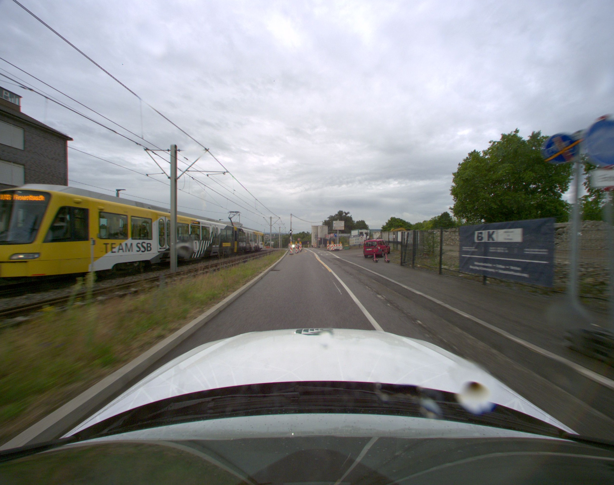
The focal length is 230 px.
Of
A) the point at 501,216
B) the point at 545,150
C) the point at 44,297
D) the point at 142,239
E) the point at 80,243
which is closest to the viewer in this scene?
the point at 545,150

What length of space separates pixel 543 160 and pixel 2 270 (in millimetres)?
13995

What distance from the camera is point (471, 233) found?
8.43 meters

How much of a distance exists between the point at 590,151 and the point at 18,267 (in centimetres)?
1403

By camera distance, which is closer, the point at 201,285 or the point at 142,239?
the point at 201,285

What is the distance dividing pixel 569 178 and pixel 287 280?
211 ft

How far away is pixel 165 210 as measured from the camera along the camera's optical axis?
14.5 metres

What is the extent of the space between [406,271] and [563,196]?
195 ft

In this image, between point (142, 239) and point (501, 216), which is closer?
point (142, 239)

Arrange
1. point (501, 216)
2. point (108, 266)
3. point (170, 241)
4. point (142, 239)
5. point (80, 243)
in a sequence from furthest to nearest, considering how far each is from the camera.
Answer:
point (501, 216) > point (142, 239) > point (170, 241) > point (108, 266) > point (80, 243)

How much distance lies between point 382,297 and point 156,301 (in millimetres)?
5506

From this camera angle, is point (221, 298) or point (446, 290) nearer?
point (221, 298)

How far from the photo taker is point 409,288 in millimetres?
7350

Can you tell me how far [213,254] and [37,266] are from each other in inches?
519

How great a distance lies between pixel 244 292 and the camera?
23.3 feet

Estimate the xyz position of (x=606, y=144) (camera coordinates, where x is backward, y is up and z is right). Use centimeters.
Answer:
(-287, 119, 369)

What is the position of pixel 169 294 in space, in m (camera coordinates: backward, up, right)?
(-5.30, -1.22, -3.26)

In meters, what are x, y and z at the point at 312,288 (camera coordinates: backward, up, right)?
(-7.77, -1.57, 0.03)

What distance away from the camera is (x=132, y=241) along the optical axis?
1140cm

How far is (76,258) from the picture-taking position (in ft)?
28.7

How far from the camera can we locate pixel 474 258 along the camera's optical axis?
27.1ft

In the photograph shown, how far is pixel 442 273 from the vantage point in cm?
1085

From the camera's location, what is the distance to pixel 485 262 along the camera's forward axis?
7.73 meters
